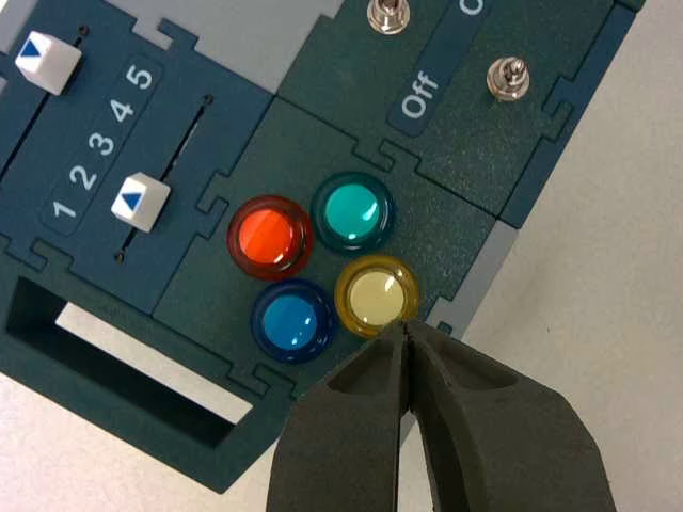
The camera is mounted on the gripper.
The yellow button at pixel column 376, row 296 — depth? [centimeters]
Its depth is about 17.3cm.
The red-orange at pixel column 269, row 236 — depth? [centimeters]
Its depth is about 17.3cm.
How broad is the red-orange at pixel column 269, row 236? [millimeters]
I'd put it at 33mm.
